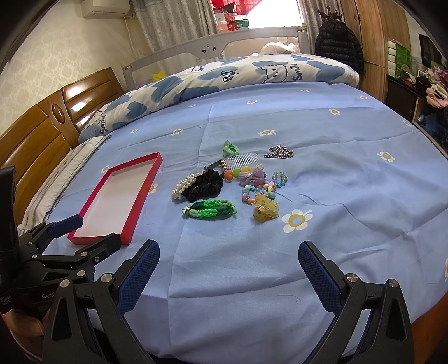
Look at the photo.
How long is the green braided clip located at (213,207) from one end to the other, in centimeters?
8.8 cm

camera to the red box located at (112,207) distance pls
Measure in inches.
14.2 in

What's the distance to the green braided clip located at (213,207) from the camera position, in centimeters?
28.5 cm

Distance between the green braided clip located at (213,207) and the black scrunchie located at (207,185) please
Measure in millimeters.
50 mm

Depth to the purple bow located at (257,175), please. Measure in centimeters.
30.1 cm

